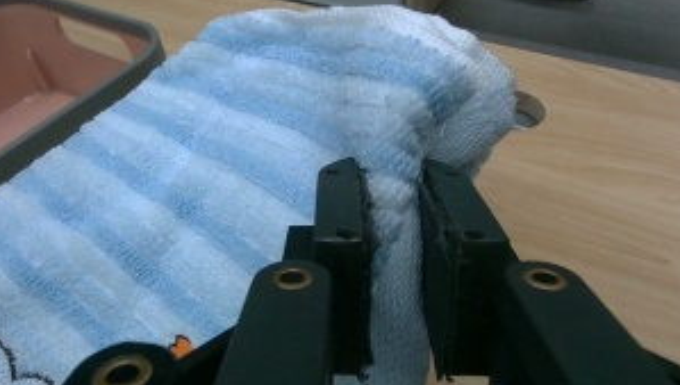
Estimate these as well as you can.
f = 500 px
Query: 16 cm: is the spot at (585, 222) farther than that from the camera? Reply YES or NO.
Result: YES
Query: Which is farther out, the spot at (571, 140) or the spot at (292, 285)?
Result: The spot at (571, 140)
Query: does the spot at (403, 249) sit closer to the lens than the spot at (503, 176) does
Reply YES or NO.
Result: YES
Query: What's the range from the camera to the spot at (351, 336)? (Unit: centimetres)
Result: 7.9 cm
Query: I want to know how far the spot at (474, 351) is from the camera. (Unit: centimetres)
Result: 7.9 cm
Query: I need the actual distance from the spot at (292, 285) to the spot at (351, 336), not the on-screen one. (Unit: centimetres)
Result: 1.6 cm
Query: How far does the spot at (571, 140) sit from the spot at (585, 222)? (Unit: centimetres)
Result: 7.3 cm
